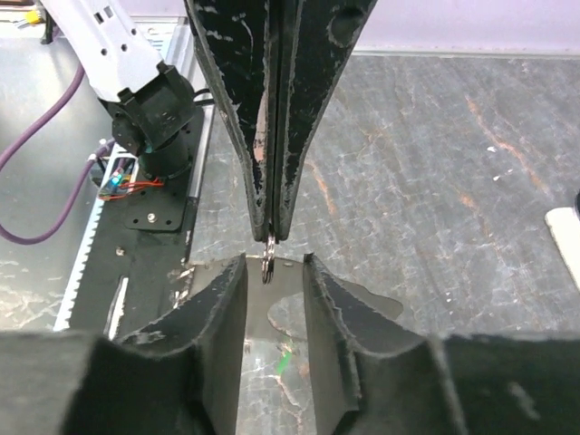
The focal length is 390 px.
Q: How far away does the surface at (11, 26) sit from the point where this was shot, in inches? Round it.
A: 26 inches.
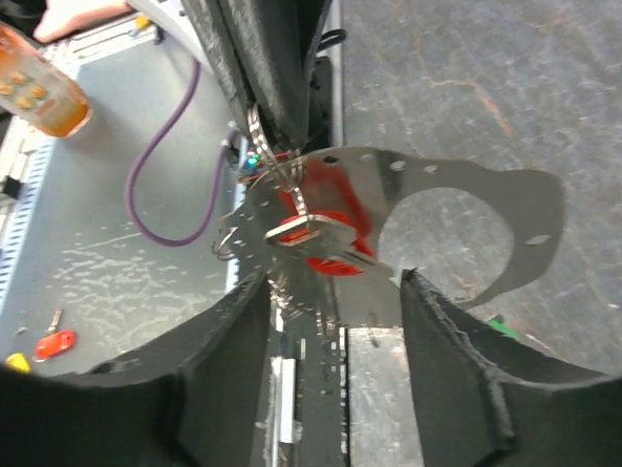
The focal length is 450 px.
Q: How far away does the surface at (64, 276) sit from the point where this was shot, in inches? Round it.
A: 23 inches.
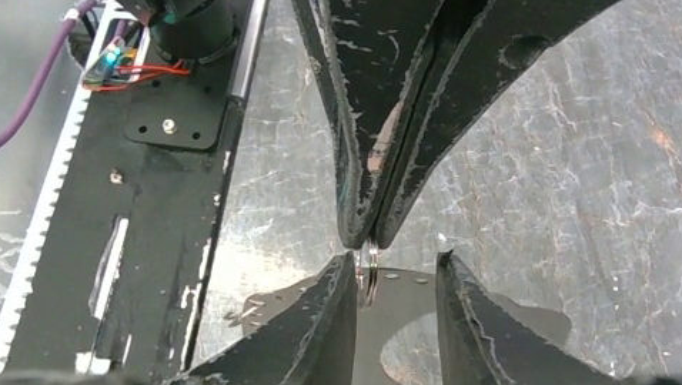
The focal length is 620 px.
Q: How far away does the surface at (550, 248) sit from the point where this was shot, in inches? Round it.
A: 17 inches.
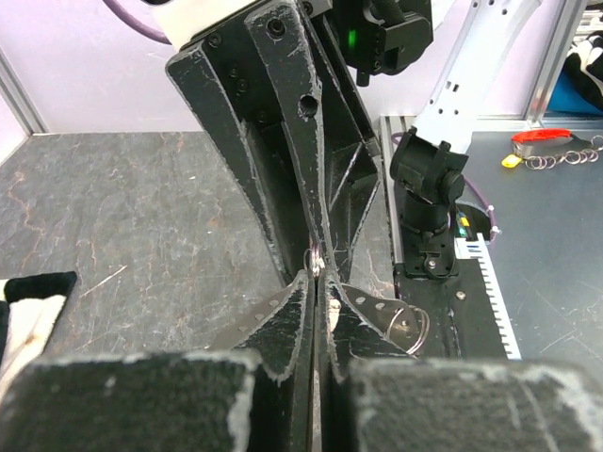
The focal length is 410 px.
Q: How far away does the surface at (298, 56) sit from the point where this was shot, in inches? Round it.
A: 6 inches.
